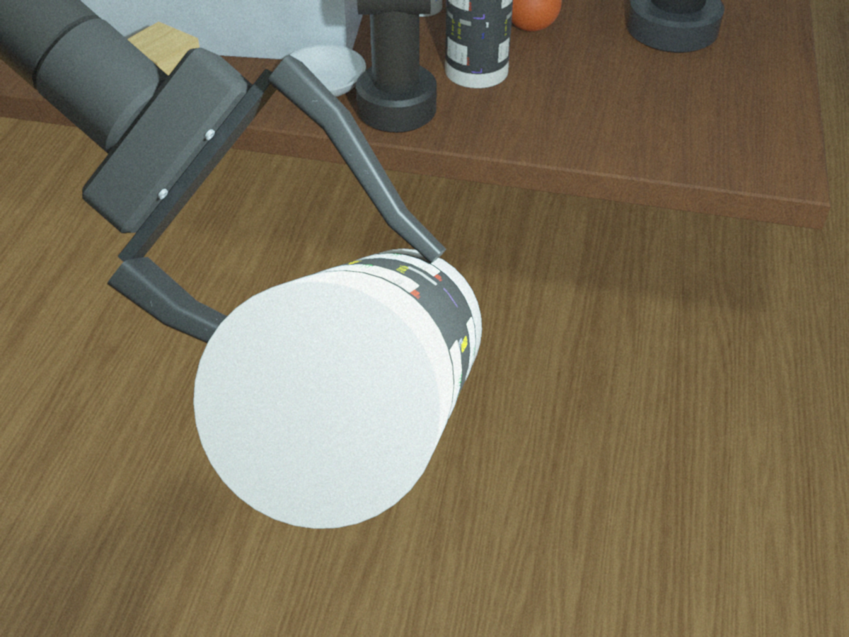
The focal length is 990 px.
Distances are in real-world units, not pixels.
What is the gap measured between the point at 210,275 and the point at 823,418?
1.20m

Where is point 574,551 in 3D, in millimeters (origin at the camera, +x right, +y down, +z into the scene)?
(237, 369, 1568)

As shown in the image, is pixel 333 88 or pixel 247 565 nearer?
pixel 333 88

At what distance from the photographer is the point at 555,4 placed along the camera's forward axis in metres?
1.02

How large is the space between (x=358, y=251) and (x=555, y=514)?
2.384ft

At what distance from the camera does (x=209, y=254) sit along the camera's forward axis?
204.7 cm

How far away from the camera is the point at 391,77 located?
35.28 inches

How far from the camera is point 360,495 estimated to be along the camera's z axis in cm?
30.0

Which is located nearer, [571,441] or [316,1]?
[316,1]

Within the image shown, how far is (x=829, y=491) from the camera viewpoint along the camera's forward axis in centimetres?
164.7

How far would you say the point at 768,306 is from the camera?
194.5 centimetres

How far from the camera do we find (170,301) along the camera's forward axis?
44.5 centimetres

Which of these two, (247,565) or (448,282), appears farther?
(247,565)

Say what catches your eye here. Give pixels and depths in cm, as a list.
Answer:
- bottle [337, 386]: 29.7 cm

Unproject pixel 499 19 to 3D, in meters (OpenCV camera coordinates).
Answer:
(0.070, -0.281, 0.929)

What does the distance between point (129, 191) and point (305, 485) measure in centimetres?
19.5

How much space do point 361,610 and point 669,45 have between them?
935 millimetres

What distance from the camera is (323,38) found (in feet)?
3.25
